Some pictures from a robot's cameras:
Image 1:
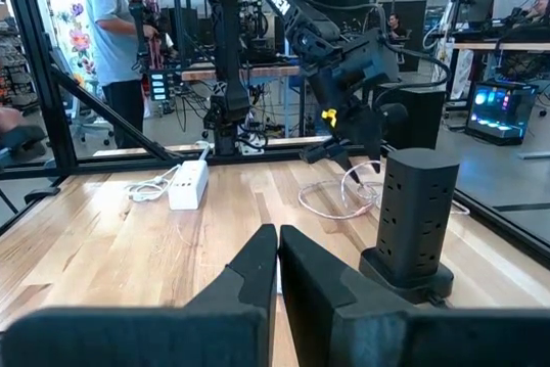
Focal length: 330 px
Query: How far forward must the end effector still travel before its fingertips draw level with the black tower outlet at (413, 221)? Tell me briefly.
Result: 0.176 m.
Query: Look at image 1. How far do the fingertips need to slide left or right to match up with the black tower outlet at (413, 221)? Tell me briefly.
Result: About 0.142 m right.
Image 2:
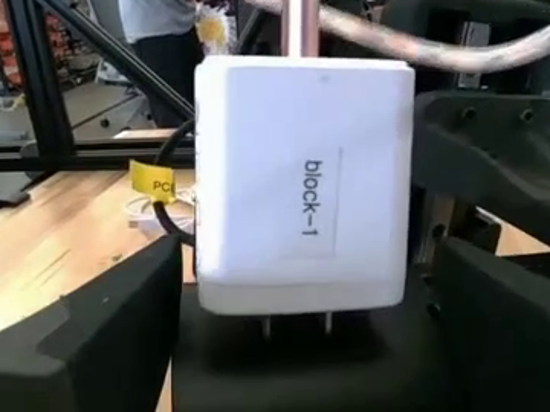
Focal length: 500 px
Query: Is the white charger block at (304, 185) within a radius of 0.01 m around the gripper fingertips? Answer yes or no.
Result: No
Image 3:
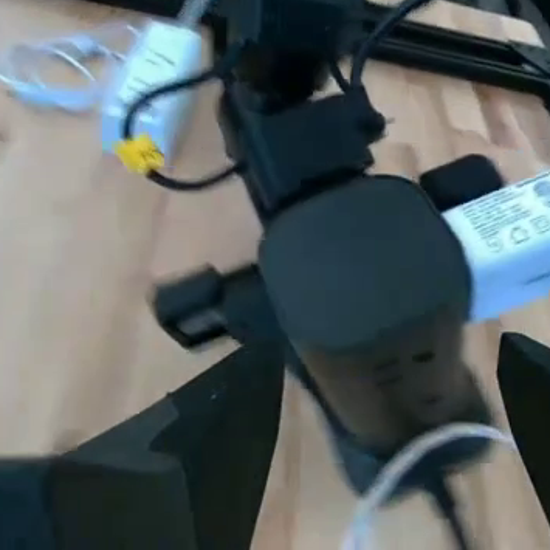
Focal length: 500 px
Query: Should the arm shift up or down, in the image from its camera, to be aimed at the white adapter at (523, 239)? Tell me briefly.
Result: Up from the camera's view.
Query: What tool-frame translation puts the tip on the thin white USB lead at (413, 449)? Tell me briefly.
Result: Should be 0.017 m right, 0.090 m down and 0.074 m forward.
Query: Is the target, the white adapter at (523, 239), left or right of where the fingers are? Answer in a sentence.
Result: The answer is right.
